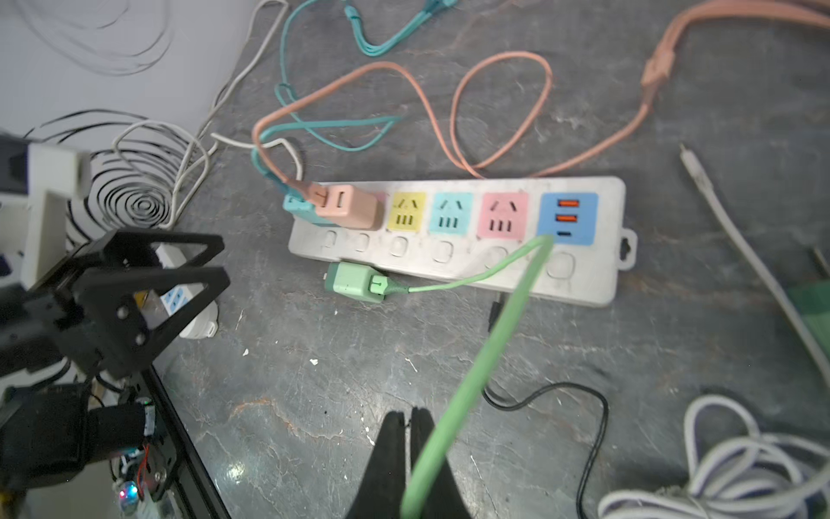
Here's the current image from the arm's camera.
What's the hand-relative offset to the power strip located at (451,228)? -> Shift 3.4 cm right, 0.3 cm up and 15.8 cm forward.
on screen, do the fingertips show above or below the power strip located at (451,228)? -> In the image, the fingertips are below the power strip located at (451,228).
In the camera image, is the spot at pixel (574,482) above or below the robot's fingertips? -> In the camera image, the spot at pixel (574,482) is below the robot's fingertips.
